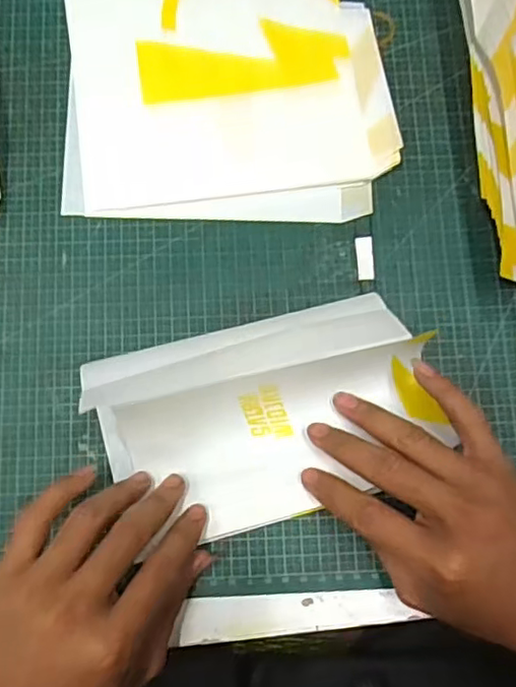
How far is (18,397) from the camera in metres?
0.35

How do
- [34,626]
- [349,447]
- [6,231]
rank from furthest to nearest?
[6,231] > [349,447] > [34,626]

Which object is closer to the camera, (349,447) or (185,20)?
(349,447)

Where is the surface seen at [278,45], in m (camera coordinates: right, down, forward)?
(0.013, -0.194, 0.410)

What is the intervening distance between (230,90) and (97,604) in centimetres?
31.5

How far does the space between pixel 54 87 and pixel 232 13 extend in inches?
4.97

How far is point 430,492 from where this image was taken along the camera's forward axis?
0.30 meters

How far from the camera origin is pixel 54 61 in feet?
1.33

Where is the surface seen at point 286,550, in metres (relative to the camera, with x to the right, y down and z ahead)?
(0.016, 0.116, 0.344)

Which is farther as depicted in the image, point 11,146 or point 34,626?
point 11,146

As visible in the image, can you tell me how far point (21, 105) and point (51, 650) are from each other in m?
0.32

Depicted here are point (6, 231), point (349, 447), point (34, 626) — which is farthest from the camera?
point (6, 231)

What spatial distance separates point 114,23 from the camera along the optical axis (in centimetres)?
41.0

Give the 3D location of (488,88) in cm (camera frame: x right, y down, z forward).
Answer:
(13.8, -15.3, 38.3)

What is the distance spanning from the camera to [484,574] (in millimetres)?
280

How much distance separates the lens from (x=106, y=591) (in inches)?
11.00

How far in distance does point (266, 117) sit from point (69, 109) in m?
0.13

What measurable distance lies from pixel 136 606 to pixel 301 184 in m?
0.26

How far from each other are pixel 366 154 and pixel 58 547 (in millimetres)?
288

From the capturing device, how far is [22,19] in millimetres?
410

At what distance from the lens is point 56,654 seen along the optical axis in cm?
26.6

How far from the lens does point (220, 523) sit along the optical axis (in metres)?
0.34

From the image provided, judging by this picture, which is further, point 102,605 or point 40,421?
point 40,421
